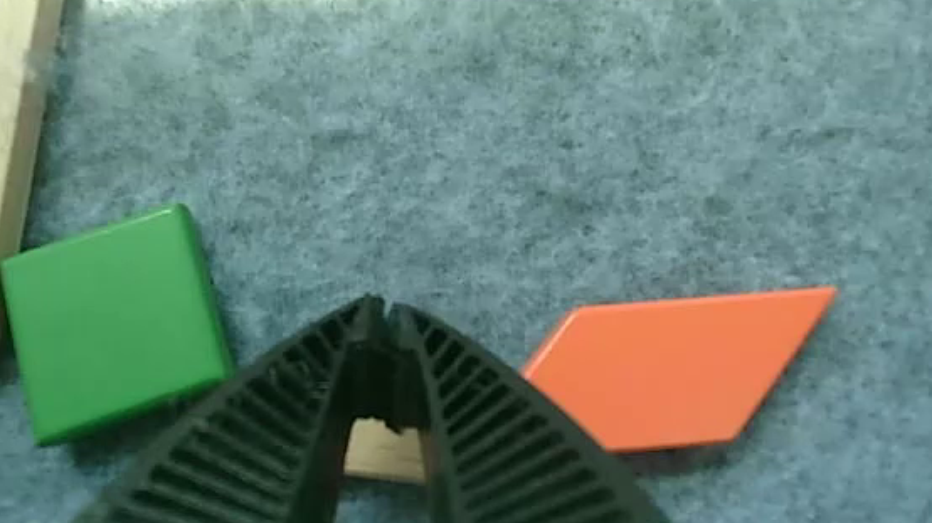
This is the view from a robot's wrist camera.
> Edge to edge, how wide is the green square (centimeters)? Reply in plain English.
The width of the green square is 3.6 cm.
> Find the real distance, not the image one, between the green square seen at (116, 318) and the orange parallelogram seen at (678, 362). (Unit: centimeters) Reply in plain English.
The 3D distance between the green square and the orange parallelogram comes to 10.0 cm.
